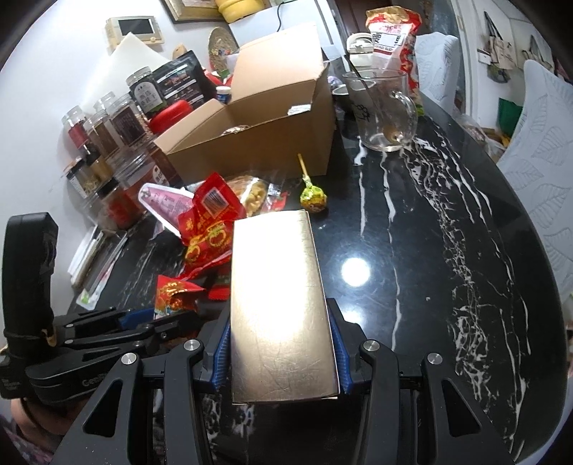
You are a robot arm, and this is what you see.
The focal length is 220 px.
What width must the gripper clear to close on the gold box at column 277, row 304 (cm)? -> 4.4 cm.
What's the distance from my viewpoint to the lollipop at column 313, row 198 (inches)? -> 8.3 in.
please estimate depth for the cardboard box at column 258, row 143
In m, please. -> 0.244 m.
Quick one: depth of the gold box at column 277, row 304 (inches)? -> 3.8 in.
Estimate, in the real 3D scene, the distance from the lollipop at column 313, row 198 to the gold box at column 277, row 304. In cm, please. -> 13.9 cm.
